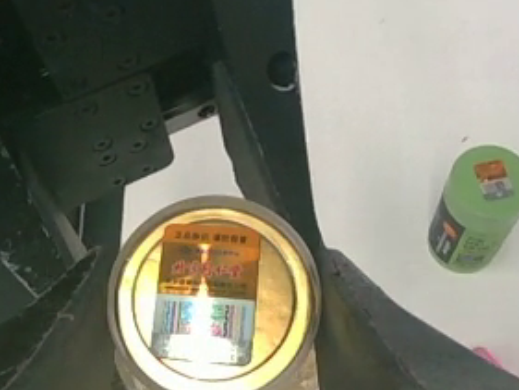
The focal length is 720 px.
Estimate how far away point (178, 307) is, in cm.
13.4
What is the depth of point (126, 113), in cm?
20.1
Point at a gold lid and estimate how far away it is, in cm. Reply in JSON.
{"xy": [213, 292], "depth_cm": 13.4}
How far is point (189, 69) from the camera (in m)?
0.202
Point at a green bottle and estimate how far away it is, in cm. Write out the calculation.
Pixel: (481, 206)
Edge pixels: (443, 188), (511, 228)
Size in the image = √((511 - 443)² + (228 - 188)²) = 79 px
True size ≈ 4.8 cm
Depth = focal length · true size / size in the image = 720 · 4.8 / 79 = 43.7 cm
